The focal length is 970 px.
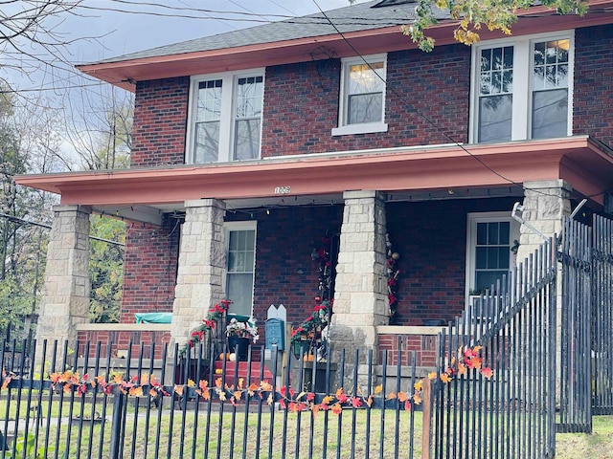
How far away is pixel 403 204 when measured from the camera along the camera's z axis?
18.5 meters

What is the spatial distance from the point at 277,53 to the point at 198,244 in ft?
13.7

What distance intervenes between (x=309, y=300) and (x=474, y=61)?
551 centimetres

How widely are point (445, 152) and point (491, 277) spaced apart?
11.5 feet

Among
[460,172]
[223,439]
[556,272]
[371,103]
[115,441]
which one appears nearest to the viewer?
[115,441]

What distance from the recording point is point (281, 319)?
16.8 m

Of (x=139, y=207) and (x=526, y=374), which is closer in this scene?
(x=526, y=374)

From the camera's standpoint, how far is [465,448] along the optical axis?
267 inches

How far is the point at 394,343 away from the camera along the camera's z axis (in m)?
15.8

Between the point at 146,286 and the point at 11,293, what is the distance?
16.5 meters

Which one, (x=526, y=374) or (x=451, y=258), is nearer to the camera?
(x=526, y=374)

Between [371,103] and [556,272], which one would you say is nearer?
[556,272]

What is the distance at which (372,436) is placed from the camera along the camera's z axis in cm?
1067

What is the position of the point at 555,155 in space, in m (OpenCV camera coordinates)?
(3.65, -1.09, 14.32)

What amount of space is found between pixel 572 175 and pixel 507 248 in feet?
9.11

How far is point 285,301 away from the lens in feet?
63.3

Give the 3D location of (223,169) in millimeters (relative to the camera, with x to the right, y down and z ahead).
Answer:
(-1428, -1031, 16781)

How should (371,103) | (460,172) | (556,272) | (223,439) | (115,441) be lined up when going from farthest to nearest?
(371,103) > (460,172) > (223,439) > (556,272) > (115,441)

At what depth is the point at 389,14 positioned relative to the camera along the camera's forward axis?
1894 centimetres

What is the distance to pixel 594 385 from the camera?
1026 cm

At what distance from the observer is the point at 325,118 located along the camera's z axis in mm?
18547

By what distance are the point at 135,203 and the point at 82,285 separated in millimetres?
1939

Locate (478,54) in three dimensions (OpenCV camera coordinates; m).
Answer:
(3.08, -3.15, 17.44)
